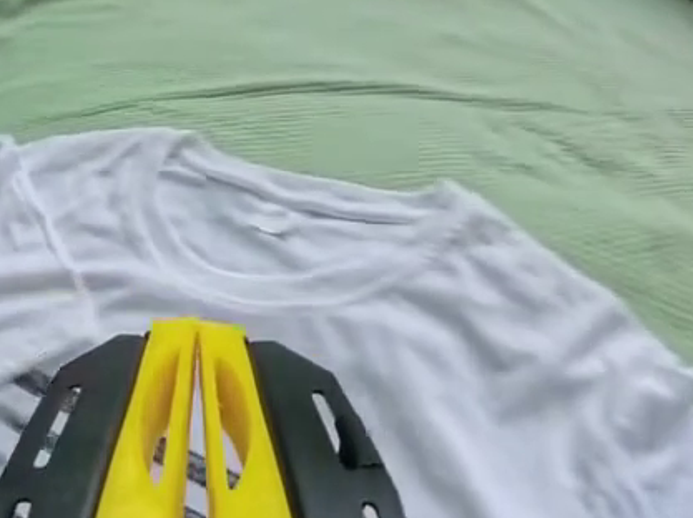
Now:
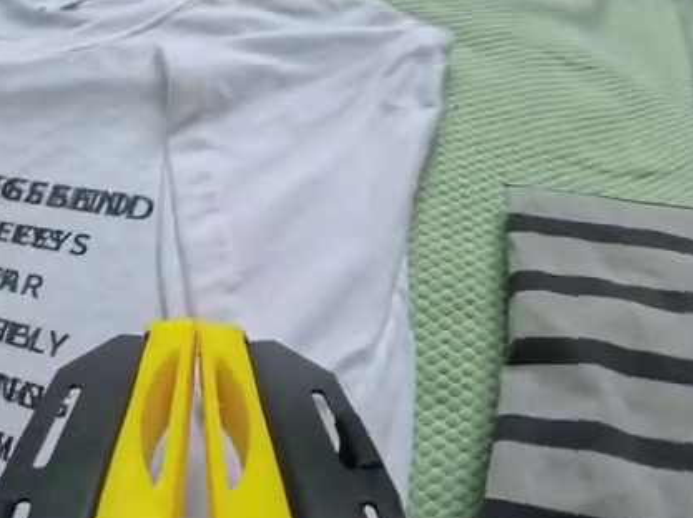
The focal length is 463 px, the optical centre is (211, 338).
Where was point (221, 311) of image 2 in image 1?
out of view
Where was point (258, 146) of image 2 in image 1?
[481, 483]
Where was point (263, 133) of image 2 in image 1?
[488, 466]
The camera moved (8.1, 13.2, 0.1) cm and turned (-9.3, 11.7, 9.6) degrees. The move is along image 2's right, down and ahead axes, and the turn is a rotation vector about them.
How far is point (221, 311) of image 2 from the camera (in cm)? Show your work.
Same point in image 1: out of view, so can't triangulate
Depth by eye ≈ 22.7 cm
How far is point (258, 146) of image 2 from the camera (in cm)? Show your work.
Same point in image 1: (481, 483)
Lens distortion: too large to triangulate
Depth by eye ≈ 26.0 cm
